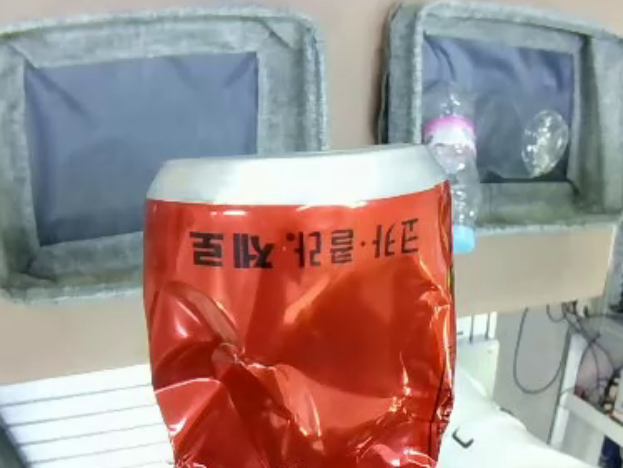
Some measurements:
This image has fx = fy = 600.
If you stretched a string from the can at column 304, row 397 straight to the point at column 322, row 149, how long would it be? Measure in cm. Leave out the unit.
42.7
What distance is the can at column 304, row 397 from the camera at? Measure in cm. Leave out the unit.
9.4
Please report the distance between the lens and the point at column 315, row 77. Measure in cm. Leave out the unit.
49.8
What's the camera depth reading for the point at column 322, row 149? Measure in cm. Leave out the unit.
51.0
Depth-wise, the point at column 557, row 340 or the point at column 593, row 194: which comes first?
point at column 593, row 194
